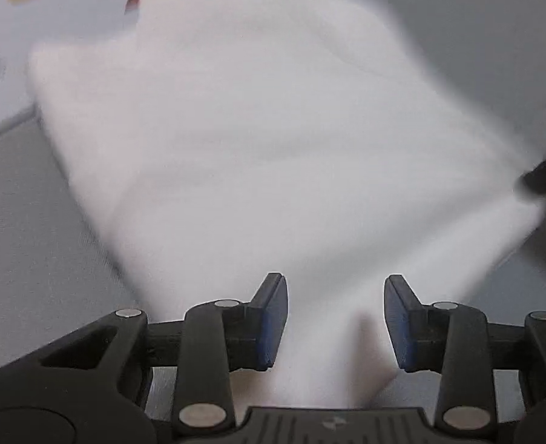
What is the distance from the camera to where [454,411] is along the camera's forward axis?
6.2 cm

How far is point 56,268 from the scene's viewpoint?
0.729 ft

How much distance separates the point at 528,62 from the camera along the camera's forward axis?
1.162ft

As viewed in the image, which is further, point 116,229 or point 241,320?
point 116,229

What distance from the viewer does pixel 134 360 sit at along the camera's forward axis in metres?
0.09

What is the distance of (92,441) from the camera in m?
0.06

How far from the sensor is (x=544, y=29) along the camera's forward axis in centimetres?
38.6

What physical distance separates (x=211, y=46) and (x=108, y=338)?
0.760ft

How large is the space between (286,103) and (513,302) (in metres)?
0.19

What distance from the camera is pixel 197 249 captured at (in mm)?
212

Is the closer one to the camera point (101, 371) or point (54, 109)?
point (101, 371)

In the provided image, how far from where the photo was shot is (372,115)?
0.27m

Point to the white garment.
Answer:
(283, 140)

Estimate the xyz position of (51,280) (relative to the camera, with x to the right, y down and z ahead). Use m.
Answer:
(-0.119, 0.033, 0.219)

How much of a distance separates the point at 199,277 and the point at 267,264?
0.105ft

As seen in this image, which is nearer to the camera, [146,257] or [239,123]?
[146,257]

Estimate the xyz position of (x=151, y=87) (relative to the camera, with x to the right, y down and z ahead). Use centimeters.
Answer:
(-7.6, -7.9, 25.9)

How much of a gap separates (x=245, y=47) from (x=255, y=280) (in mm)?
160
